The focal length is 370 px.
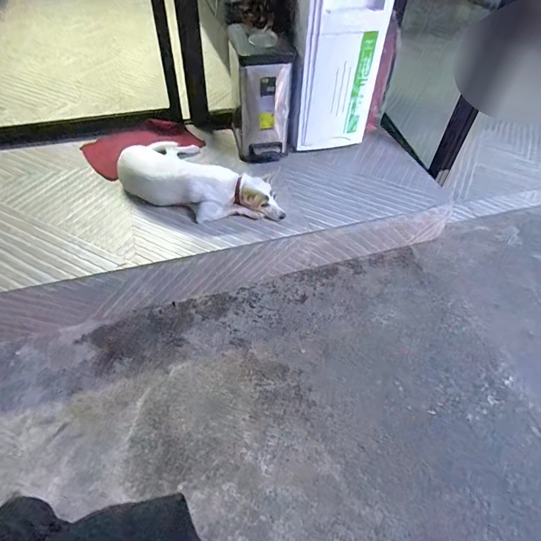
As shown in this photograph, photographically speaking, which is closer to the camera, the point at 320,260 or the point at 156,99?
the point at 320,260

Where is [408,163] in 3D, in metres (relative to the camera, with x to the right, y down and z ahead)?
(0.584, -0.453, 1.558)

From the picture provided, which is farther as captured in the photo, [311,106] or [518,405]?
[311,106]

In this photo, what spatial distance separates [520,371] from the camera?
1.21 m

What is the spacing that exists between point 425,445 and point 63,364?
113.1 centimetres

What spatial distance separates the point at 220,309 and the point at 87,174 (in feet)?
2.50

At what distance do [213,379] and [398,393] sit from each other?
0.57m

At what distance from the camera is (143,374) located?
45.84 inches

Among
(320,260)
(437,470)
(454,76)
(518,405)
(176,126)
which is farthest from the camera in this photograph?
(454,76)

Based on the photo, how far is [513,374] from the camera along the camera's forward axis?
3.939 ft

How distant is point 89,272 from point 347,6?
1210 mm

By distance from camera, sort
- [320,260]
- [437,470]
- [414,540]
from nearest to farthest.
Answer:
[414,540]
[437,470]
[320,260]

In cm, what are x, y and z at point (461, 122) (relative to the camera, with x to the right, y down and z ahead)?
(79.0, -61.0, 151.9)

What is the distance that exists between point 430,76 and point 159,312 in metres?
1.76

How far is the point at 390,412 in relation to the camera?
109.2 cm

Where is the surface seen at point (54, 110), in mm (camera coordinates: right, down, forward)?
(-1097, -813, 1873)

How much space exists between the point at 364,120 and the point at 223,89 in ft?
2.19

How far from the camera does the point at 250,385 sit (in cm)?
115.2

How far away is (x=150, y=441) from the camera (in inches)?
40.73

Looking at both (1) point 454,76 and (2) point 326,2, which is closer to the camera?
(2) point 326,2

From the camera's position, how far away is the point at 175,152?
4.910 feet

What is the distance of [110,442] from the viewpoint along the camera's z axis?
1035 millimetres

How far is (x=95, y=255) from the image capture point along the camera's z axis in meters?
1.21
